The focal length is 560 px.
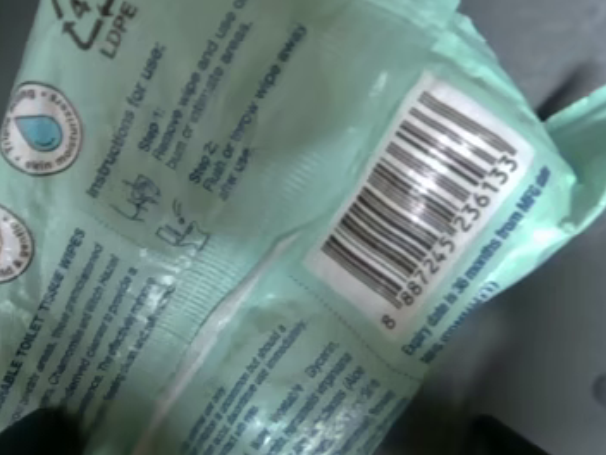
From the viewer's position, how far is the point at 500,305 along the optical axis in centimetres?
9.3

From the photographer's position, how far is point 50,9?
0.238ft

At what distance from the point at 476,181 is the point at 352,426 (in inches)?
1.55

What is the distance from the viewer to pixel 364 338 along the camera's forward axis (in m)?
0.078

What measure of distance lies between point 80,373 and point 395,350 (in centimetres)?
4.8

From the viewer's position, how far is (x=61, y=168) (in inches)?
2.99

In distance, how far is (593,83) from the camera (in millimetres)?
81

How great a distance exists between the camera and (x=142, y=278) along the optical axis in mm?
78

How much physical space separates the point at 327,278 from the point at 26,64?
51 mm

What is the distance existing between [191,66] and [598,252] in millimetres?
66

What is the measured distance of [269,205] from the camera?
0.075m

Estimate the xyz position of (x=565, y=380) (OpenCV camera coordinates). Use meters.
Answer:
(0.043, 0.025, 0.096)

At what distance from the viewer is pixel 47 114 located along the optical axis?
0.074m

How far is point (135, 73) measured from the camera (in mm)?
72

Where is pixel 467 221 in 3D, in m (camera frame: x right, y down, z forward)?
(0.020, -0.001, 0.072)

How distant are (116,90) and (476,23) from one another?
5.1 cm

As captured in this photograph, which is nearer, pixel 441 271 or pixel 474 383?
pixel 441 271

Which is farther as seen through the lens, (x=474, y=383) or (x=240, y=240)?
(x=474, y=383)

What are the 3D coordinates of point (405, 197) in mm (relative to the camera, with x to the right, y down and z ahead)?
(13, -4, 72)

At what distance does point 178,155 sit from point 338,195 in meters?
0.022
